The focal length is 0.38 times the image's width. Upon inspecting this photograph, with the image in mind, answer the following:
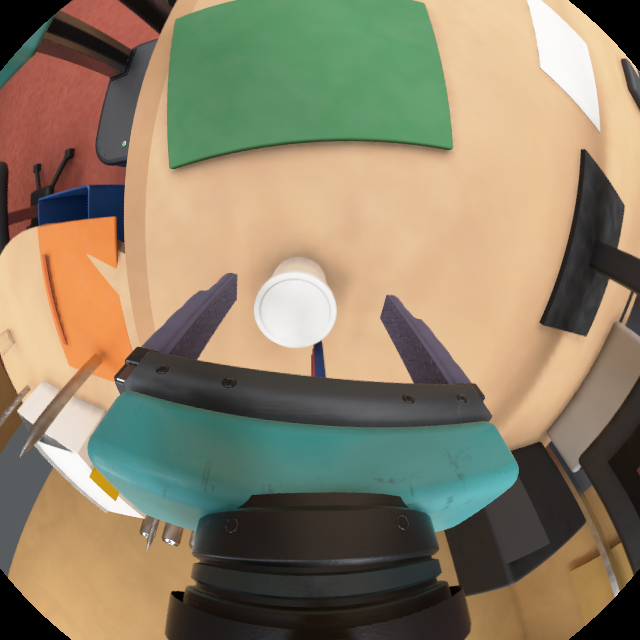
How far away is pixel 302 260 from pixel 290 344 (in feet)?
0.304

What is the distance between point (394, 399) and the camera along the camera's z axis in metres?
0.075

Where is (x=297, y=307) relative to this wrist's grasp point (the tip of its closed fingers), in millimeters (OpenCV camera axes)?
(-12, 9, 6)

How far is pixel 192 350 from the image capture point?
0.117 metres

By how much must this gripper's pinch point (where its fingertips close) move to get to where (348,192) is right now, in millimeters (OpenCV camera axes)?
(39, -120, 35)

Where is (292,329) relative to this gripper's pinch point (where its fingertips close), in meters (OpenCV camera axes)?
(-0.018, 0.029, 0.016)

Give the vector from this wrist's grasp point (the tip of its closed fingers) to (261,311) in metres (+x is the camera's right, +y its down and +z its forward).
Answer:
(-0.045, 0.013, 0.007)

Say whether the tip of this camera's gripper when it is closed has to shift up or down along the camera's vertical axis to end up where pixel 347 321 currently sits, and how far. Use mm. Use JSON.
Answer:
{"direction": "down", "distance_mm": 22}

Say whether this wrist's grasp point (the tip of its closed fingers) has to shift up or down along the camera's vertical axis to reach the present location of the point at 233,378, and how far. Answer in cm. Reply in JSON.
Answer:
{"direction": "down", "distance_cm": 3.9}

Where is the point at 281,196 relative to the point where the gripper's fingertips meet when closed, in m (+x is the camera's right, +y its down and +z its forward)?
(-0.035, -0.115, 0.035)

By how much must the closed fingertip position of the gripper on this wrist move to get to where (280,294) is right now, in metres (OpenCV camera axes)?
(-0.027, -0.002, 0.000)

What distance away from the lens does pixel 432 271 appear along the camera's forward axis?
288mm

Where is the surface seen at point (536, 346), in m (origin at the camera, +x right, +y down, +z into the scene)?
(0.445, 0.054, 0.360)

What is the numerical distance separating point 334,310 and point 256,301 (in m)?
0.069

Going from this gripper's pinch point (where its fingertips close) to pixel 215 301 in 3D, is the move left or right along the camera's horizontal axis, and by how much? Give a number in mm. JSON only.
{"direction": "left", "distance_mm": 61}

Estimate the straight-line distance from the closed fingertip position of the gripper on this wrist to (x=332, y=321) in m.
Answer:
0.031

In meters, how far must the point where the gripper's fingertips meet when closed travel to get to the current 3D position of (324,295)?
0.011

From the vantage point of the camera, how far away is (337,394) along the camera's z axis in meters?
0.074

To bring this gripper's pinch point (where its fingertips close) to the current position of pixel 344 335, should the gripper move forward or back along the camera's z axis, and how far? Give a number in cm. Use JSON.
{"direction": "forward", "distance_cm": 11.9}

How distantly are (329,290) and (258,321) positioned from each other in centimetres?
7.0
